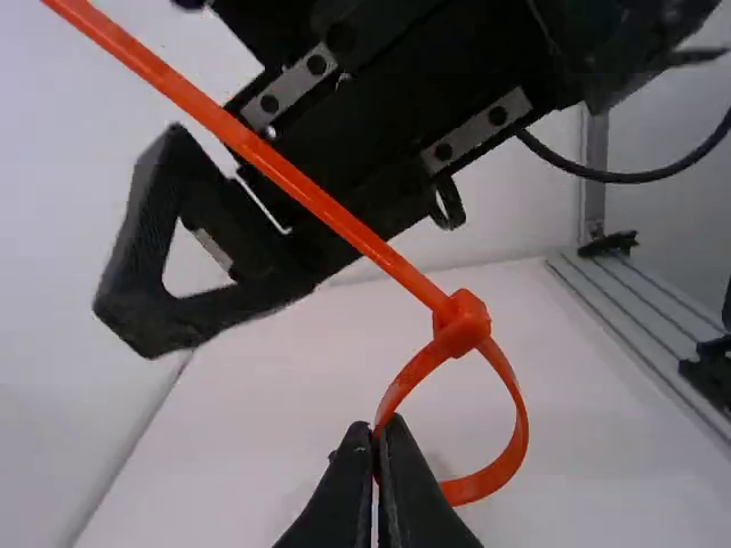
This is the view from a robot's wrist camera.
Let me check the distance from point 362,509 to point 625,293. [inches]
28.9 inches
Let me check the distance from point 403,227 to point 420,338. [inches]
23.0 inches
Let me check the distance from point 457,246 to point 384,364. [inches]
14.3 inches
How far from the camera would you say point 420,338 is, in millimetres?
719 millimetres
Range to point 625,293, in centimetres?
68.3 centimetres
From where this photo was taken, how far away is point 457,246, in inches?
36.6 inches
